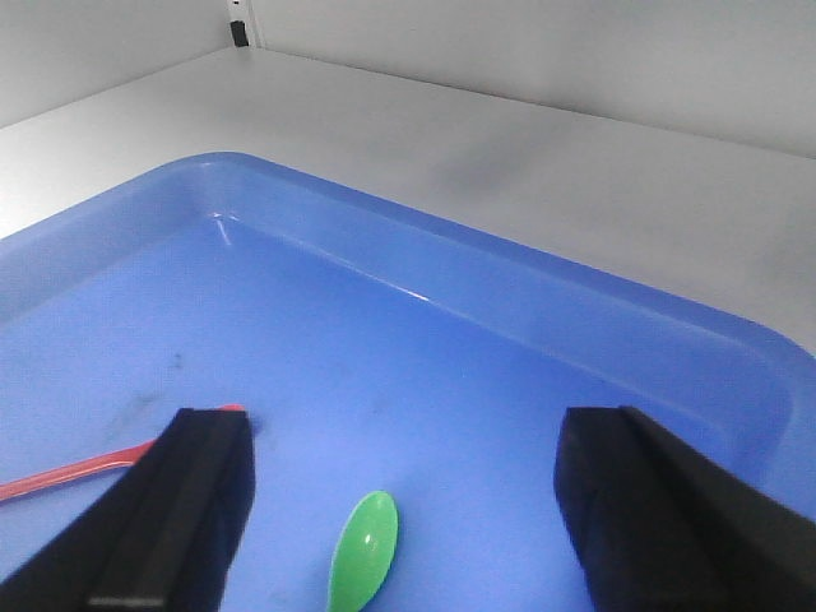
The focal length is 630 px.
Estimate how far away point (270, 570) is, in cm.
18.1
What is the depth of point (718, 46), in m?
0.351
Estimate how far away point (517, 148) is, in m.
0.397
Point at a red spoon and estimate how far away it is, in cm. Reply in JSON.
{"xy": [23, 485], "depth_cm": 20.8}
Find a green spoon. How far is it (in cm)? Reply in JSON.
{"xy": [364, 553], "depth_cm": 17.7}
